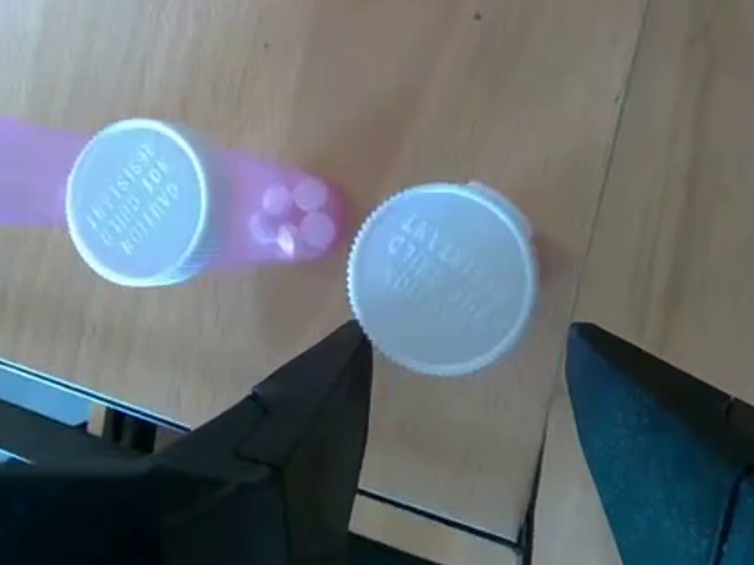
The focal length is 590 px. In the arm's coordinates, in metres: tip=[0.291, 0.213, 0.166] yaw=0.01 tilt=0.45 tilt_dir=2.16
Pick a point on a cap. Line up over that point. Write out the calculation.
Cap: at (142, 227)
Spot straight below the gripper: (481, 350)
Gap right in the picture ≈ -0.048 m
Gap up in the picture ≈ 0.022 m
Picture right, in the arm's axes = (cos(yaw), sin(yaw)) = (cos(0.01), sin(0.01)) = (1.000, 0.010)
Picture up, in the arm's axes = (-sin(yaw), cos(yaw)) = (-0.010, 1.000)
Move = gap right * picture right + gap up * picture up = -0.048 * (1.000, 0.010) + 0.022 * (-0.010, 1.000) = (-0.048, 0.022) m
Goal = tip + move = (0.291, 0.213) + (-0.048, 0.022) = (0.243, 0.235) m
Length of the move = sqrt((-0.048)^2 + 0.022^2) = 0.053 m
Lined up to begin with (within 0.02 m)? 0.053 >= 0.02, so no
